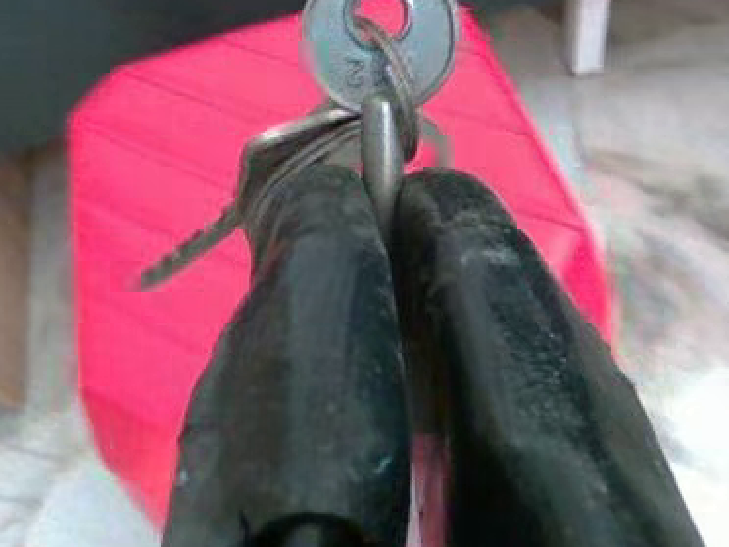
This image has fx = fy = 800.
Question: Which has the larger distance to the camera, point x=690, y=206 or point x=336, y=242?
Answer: point x=690, y=206

